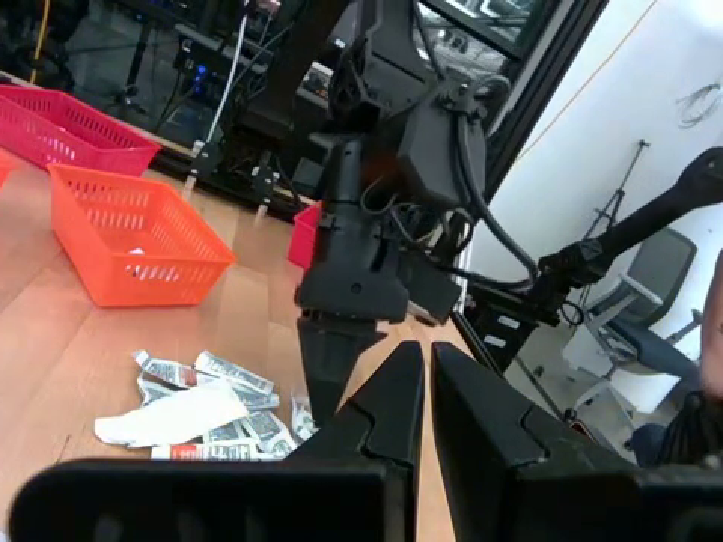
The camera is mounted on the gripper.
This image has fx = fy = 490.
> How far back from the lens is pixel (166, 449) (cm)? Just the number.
28.5
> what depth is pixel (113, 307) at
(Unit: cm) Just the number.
38.7
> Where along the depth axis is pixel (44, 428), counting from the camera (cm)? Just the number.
26.8
